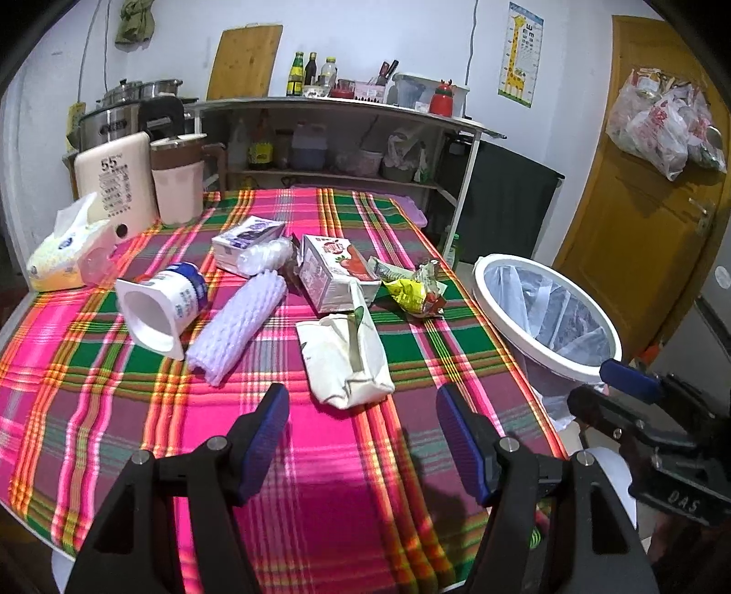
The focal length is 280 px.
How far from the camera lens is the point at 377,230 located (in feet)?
1.29

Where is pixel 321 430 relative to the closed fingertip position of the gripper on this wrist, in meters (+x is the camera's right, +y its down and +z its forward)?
(-0.024, 0.036, 0.029)

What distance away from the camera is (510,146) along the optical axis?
3.836 feet

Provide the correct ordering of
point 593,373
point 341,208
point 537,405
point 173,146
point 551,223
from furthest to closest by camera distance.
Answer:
point 551,223
point 341,208
point 173,146
point 593,373
point 537,405

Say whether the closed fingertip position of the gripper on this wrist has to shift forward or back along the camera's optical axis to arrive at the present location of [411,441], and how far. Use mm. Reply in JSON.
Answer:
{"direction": "forward", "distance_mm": 31}

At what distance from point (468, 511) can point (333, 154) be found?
51.45 inches

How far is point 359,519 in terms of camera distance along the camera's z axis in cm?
11.9

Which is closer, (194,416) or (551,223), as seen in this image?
(194,416)

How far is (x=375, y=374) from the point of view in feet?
0.52

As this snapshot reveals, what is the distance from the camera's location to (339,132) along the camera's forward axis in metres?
1.11

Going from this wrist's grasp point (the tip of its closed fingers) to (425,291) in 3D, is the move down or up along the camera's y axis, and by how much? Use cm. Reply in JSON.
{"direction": "up", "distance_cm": 5.4}

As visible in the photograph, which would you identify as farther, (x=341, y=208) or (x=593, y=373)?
(x=341, y=208)

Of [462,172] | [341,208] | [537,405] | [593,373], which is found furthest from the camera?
[462,172]

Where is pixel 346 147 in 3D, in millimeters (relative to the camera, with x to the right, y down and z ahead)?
(-71, -776, 1148)

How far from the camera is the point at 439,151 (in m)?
1.17

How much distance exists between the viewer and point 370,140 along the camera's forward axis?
1160 mm

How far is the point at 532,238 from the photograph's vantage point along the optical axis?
1327 millimetres

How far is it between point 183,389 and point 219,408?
0.03 m

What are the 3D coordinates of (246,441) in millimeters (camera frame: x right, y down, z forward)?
(-36, 40, 77)

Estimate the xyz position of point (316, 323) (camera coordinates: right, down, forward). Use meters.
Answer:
(-0.033, 0.007, 0.207)

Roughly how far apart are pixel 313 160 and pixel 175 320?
1130mm

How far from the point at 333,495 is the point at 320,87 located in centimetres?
122.5

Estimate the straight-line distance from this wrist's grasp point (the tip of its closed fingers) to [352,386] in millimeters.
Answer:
18

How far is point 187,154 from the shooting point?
0.29 m

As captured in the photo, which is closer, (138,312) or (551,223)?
(138,312)

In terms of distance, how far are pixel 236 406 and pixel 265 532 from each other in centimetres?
8.3

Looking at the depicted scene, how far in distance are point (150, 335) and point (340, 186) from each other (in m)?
1.16
